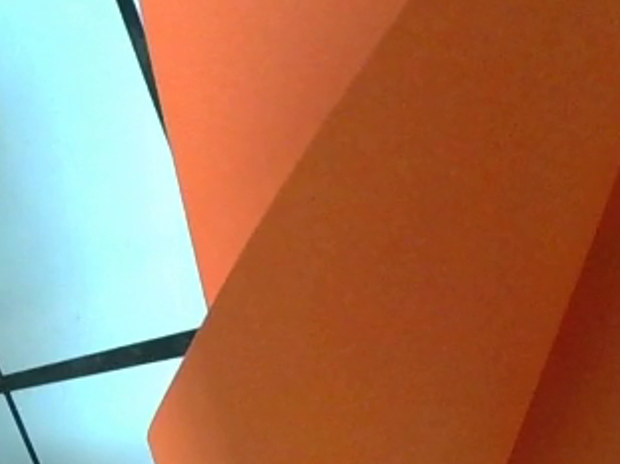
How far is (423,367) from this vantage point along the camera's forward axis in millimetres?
81

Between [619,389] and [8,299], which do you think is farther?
[8,299]

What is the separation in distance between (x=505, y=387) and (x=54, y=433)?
0.13m

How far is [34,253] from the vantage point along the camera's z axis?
16.0 cm

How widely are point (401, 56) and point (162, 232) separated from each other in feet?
0.20

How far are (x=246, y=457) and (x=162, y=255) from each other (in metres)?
0.04

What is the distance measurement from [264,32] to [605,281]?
0.05 metres

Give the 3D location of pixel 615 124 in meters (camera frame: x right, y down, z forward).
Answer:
(0.026, -0.009, 0.066)

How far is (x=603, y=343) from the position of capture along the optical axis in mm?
75

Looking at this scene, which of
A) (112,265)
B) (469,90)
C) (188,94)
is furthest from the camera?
(112,265)

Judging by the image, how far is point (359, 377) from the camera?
0.08 m

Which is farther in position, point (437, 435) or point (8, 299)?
point (8, 299)

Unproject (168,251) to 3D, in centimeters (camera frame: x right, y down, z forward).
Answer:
(-2.1, 0.3, 12.7)

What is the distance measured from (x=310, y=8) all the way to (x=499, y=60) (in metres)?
0.03

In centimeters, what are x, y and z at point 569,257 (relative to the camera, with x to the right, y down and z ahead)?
(2.4, 0.2, 7.2)

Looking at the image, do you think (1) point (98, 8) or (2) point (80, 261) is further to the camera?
(2) point (80, 261)

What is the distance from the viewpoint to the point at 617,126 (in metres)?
0.07

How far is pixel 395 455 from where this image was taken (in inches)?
3.35

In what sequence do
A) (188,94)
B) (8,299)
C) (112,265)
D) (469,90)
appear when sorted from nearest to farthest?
(469,90) < (188,94) < (112,265) < (8,299)

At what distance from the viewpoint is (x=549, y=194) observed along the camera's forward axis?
2.78 inches

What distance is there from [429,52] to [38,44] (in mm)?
82

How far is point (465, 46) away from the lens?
0.243 ft

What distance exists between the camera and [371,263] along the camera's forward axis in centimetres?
8.0
